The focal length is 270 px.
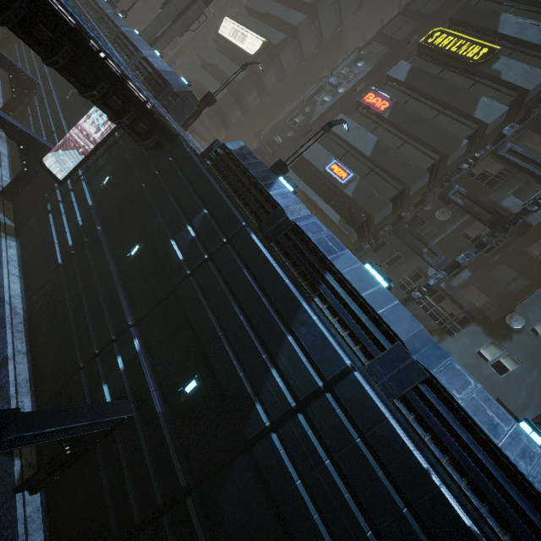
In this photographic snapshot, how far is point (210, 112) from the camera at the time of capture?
32812 mm

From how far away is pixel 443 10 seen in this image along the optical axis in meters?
23.6

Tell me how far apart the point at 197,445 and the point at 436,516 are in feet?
20.6

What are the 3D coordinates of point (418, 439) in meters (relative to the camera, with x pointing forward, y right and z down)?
(6.42, 3.52, 4.00)

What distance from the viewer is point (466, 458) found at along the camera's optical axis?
6.01m

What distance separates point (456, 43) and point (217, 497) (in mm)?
29785

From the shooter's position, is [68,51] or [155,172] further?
[155,172]

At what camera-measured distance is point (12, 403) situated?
10977mm

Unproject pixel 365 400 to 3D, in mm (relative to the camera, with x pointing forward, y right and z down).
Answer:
(6723, 2363, 3225)

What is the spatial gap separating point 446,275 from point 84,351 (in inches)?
753

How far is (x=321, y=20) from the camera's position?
32.0 metres

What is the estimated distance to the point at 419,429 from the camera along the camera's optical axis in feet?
21.3

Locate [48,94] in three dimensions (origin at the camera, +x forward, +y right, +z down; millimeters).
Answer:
(22172, -18188, -14446)

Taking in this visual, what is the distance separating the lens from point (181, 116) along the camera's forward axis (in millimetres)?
17406

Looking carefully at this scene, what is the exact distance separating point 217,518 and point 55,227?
16.0 meters

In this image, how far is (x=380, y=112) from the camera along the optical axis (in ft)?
67.3

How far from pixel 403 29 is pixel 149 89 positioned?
2301cm

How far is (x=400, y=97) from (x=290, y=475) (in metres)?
24.9

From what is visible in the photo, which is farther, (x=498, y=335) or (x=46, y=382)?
(x=498, y=335)

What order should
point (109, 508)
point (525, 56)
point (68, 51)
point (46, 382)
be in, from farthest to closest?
1. point (525, 56)
2. point (46, 382)
3. point (68, 51)
4. point (109, 508)

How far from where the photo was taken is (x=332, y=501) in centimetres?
634

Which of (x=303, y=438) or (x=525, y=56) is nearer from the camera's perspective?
(x=303, y=438)

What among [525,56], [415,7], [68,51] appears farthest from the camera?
[415,7]
